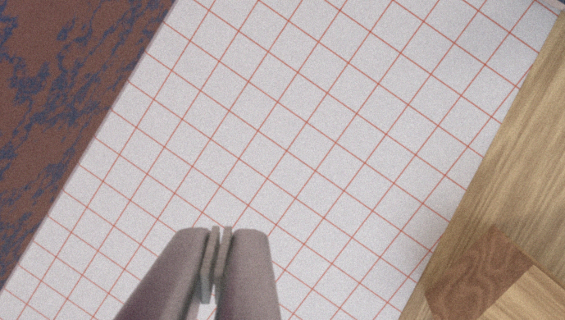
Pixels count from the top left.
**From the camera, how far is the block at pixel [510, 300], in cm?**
17.1

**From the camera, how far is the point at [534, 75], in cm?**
19.6

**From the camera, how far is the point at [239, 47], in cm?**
20.7

